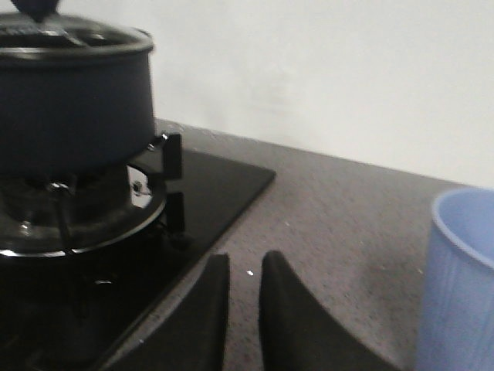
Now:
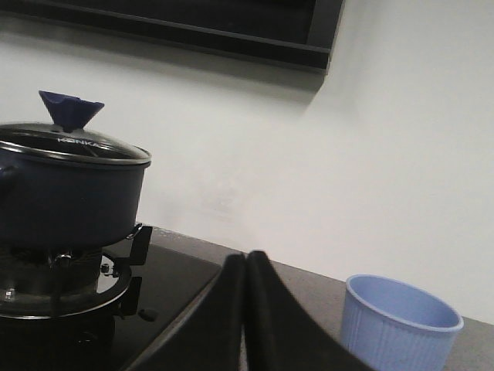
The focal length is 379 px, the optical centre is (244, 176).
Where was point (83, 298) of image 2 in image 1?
[107, 227]
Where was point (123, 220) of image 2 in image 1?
[133, 130]
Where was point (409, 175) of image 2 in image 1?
out of view
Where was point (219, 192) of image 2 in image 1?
[270, 81]
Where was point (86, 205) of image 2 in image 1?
[74, 121]
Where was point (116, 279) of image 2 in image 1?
[149, 199]
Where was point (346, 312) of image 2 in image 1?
[433, 252]
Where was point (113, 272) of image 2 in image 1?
[147, 190]
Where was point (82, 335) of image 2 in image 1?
[102, 272]
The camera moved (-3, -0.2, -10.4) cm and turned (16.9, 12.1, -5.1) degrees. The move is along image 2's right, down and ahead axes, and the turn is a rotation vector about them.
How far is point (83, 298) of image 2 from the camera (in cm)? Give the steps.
In image 1: (107, 227)
Lens distortion: small
Without the rotation = (107, 227) rotated by (-16.9, -12.1, 5.1) degrees = (-22, 343)
Disparity in x = -22 − 83 = -105 px
Pixels from centre = -22 − 244 = -266 px
Depth = (focal length × move right − pixels from centre × move ahead) / disparity = (379 × (-3) − (-266) × (-10.4)) / (-105) = (-1137 − 2766.4) / (-105) = -3903.4 / (-105) = 37.2 cm
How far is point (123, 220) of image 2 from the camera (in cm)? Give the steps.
In image 1: (133, 130)
Lens distortion: small
Without the rotation = (133, 130) rotated by (-16.9, -12.1, 5.1) degrees = (38, 229)
Disparity in x = 38 − 123 = -85 px
Pixels from centre = 38 − 244 = -206 px
Depth = (focal length × move right − pixels from centre × move ahead) / disparity = (379 × (-3) − (-206) × (-10.4)) / (-85) = (-1137 − 2142.4) / (-85) = -3279.4 / (-85) = 38.6 cm
